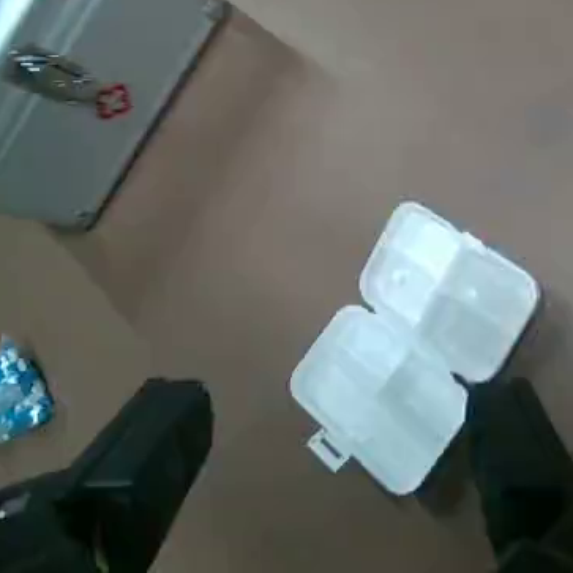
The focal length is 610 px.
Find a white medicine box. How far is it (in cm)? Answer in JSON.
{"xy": [453, 305], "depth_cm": 37.7}
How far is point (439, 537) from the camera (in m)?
0.367
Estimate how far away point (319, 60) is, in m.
0.488
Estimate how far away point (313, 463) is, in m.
0.414
